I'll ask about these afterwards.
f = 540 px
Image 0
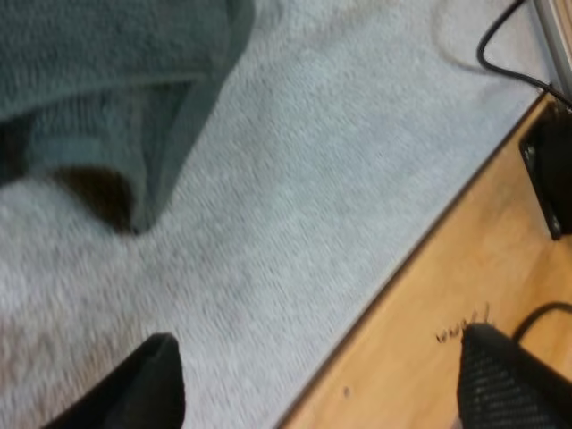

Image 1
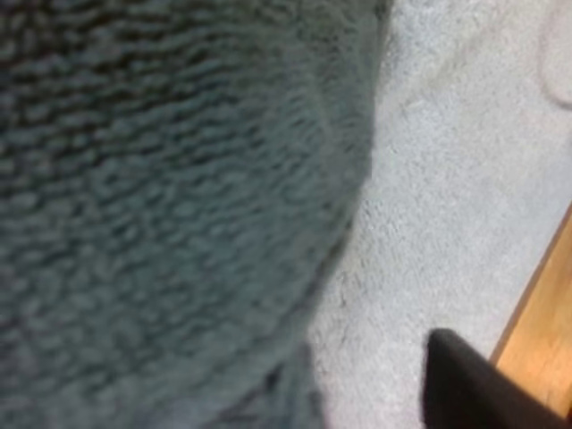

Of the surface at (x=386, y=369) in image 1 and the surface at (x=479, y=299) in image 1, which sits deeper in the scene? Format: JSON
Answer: {"estimate": "surface at (x=479, y=299) in image 1"}
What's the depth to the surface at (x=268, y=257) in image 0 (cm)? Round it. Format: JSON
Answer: {"estimate_cm": 25}
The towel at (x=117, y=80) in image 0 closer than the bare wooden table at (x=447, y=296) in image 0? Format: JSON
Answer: {"estimate": true}
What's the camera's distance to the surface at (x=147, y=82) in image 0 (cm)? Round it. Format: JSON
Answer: {"estimate_cm": 19}
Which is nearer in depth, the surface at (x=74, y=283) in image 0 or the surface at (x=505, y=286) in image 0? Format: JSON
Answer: {"estimate": "surface at (x=74, y=283) in image 0"}
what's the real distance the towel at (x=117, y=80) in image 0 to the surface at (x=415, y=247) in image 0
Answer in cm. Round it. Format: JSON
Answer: {"estimate_cm": 20}
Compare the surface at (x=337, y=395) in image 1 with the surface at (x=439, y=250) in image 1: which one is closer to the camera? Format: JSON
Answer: {"estimate": "surface at (x=337, y=395) in image 1"}
